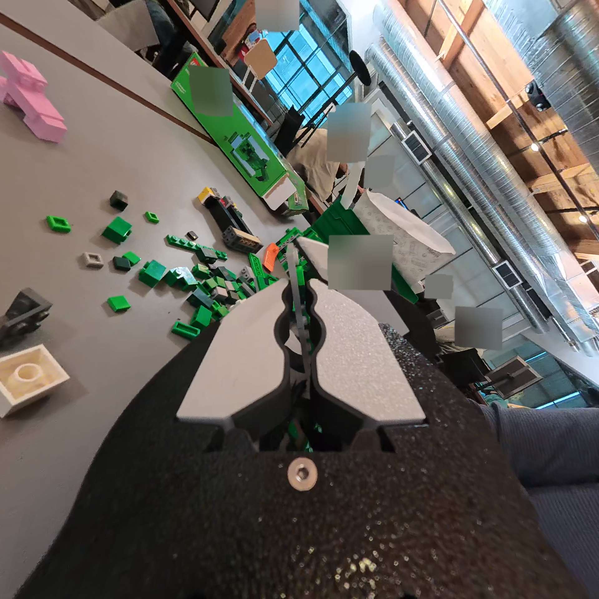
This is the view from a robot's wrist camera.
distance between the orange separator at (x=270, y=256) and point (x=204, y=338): 277 millimeters
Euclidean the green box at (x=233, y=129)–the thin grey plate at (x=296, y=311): 503 millimeters
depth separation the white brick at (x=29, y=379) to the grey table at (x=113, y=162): 122 millimeters
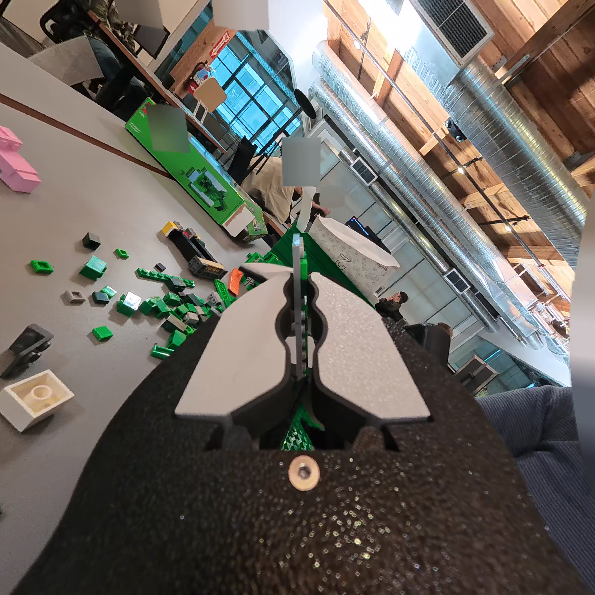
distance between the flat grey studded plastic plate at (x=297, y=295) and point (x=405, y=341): 55 millimeters
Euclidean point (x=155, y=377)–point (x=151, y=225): 297 millimeters
